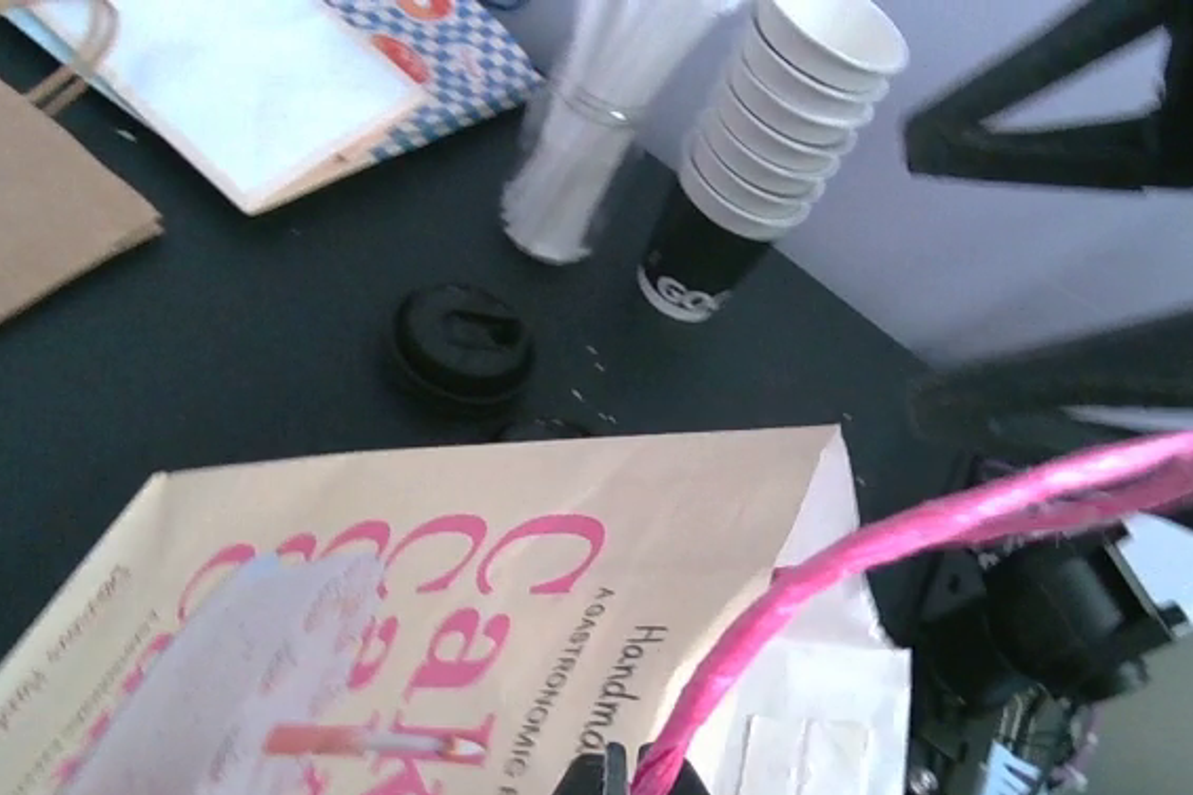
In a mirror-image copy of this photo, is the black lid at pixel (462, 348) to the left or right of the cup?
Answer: right
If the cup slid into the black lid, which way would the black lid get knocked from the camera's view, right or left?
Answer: left
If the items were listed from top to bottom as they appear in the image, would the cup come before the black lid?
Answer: yes
